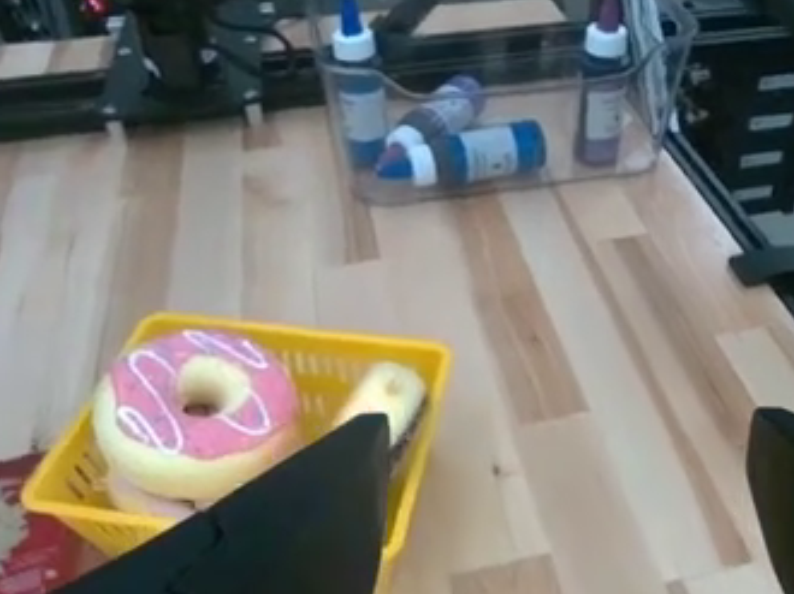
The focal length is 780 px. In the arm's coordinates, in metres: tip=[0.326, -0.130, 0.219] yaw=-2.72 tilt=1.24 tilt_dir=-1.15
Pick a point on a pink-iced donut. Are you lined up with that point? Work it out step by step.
Pink-iced donut: at (198, 402)
Where the gripper would land, going straight down: below the picture
Offset right in the picture: about -0.148 m
Offset up in the picture: about 0.166 m
Picture right, in the arm's axes = (cos(yaw), sin(yaw)) = (cos(-2.72), sin(-2.72)) = (-0.912, -0.409)
Picture up, in the arm's axes = (-sin(yaw), cos(yaw)) = (0.409, -0.912)
Move = offset right * picture right + offset up * picture up = -0.148 * (-0.912, -0.409) + 0.166 * (0.409, -0.912) = (0.203, -0.091) m
New position = tip + move = (0.326, -0.130) + (0.203, -0.091) = (0.529, -0.221) m
Distance to move = sqrt(0.203^2 + (-0.091)^2) = 0.222 m
Lined up (within 0.02 m)? 0.222 >= 0.02, so no
